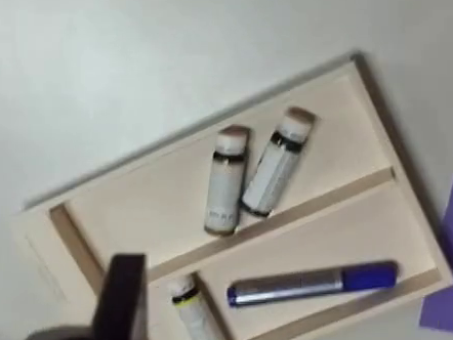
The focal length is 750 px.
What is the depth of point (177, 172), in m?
0.567
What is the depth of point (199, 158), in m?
0.561
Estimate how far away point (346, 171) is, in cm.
55.1
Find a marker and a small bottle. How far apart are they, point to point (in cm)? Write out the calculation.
Marker: at (356, 278), depth: about 55.9 cm
Small bottle: at (278, 160), depth: about 53.2 cm
Offset across the image: about 10.5 cm
Depth offset = 55.9 - 53.2 = 2.7 cm
Straight-line distance = sqrt(offset across the image^2 + depth offset^2) = sqrt(10.5^2 + 2.7^2) = 10.8 cm
